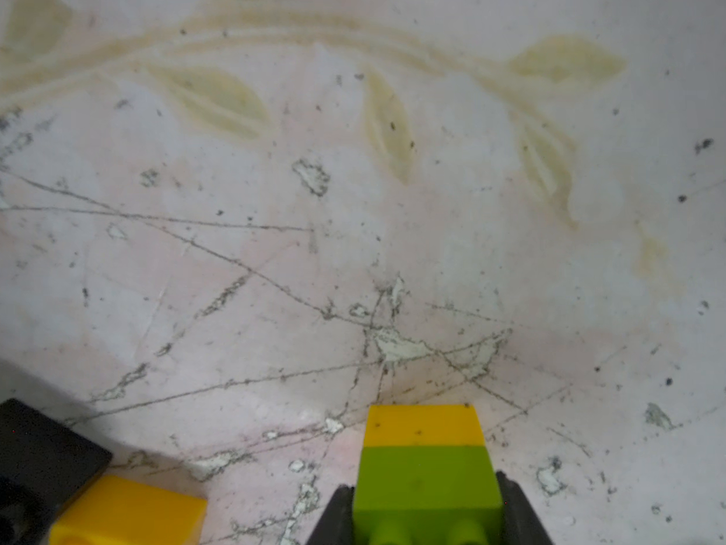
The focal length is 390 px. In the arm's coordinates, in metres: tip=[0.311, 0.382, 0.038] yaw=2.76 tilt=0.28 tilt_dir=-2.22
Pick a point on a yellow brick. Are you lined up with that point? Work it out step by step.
Yellow brick: at (400, 426)
Going straight down, the gripper lands at: (422, 511)
Offset right in the picture ≈ -0.005 m
Offset up in the picture ≈ 0.012 m
Picture right, in the arm's axes = (cos(yaw), sin(yaw)) = (cos(2.76), sin(2.76)) = (-0.928, 0.372)
Picture up, in the arm's axes = (-sin(yaw), cos(yaw)) = (-0.372, -0.928)
Move = offset right · picture right + offset up · picture up = -0.005 · (-0.928, 0.372) + 0.012 · (-0.372, -0.928) = (0.000, -0.013) m
Goal = tip + move = (0.311, 0.382) + (0.000, -0.013) = (0.311, 0.369) m
Distance to move = √(0.000² + (-0.013)²) = 0.013 m
Lined up (within 0.02 m)? 0.013 < 0.02, so yes
